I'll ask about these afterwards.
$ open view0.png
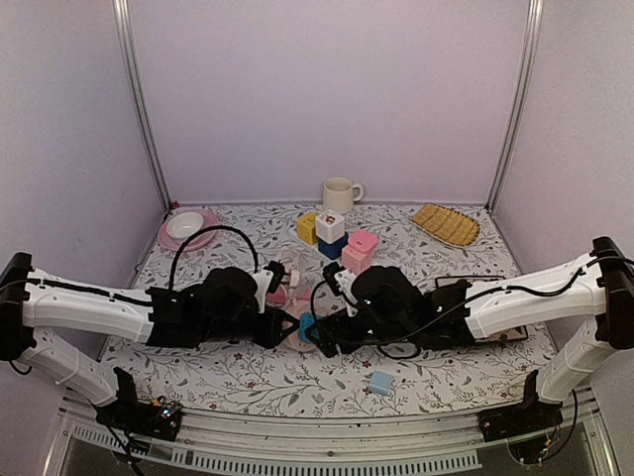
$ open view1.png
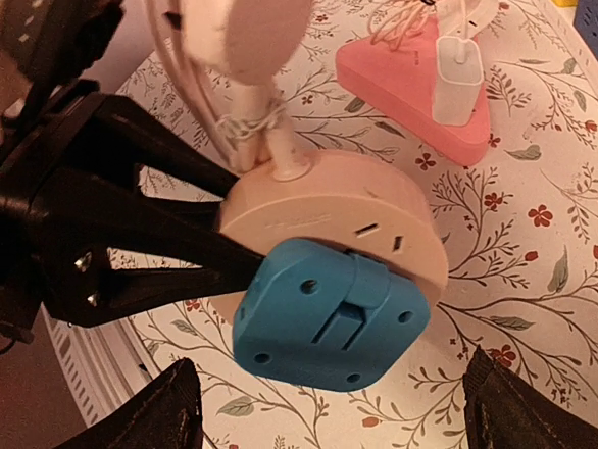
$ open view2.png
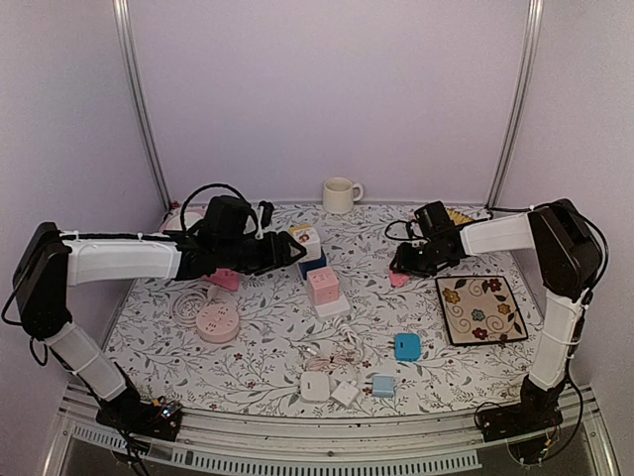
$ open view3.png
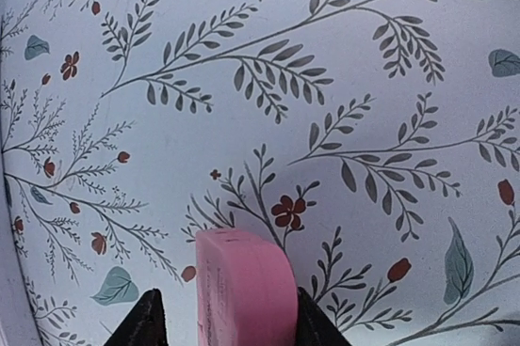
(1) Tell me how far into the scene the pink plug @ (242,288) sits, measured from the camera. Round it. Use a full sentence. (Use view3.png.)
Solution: The distance from the camera to the pink plug @ (242,288) is 7 cm.
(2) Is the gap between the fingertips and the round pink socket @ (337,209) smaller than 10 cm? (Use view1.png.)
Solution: Yes
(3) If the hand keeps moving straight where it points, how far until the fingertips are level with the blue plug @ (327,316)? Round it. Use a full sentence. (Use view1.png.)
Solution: The remaining forward travel before the fingers are even with the blue plug @ (327,316) is 2 cm.
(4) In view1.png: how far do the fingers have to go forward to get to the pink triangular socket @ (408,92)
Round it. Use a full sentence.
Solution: The approach-axis offset between the TCP and the pink triangular socket @ (408,92) is 18 cm.
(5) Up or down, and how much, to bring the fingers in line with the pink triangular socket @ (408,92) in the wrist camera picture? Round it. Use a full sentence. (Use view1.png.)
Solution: The vertical component of the pink triangular socket @ (408,92)'s offset from the gripper axis, in the wrist image, is 6 cm up.
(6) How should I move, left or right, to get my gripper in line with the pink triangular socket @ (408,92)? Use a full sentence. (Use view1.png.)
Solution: To bring the tool in line with the pink triangular socket @ (408,92), nudge it right.
